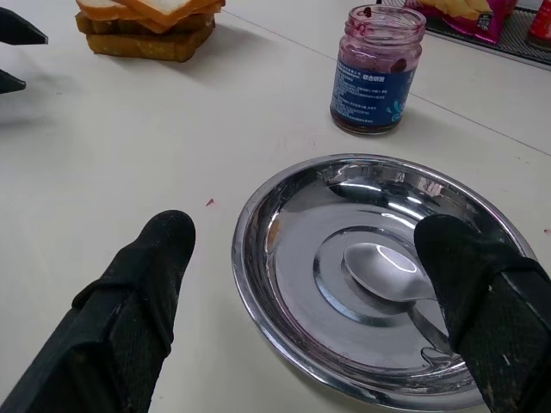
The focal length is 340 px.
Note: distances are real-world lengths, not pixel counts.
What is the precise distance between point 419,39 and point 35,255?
0.273 meters

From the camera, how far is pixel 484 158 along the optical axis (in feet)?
0.813

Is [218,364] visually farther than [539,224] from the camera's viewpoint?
No

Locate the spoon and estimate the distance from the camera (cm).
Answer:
(383, 274), 16.9 cm

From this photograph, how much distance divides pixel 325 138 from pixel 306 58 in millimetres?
157

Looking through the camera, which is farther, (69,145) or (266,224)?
(69,145)

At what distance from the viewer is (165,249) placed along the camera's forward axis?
8.0 centimetres

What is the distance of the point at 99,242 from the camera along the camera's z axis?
0.614 ft

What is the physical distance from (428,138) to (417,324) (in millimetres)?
168

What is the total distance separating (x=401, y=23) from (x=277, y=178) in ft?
0.443

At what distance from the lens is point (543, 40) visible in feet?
1.293

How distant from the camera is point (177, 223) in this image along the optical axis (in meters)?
0.092

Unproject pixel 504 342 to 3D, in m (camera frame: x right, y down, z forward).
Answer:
(0.046, 0.027, 0.066)

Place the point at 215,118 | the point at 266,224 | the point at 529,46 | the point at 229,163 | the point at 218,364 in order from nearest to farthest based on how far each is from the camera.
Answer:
the point at 218,364 → the point at 266,224 → the point at 229,163 → the point at 215,118 → the point at 529,46

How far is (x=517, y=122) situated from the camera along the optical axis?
28.6 cm

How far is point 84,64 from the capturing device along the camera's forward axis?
358mm

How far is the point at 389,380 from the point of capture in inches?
5.14

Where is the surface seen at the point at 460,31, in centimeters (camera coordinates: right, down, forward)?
(24.2, -22.5, 42.6)
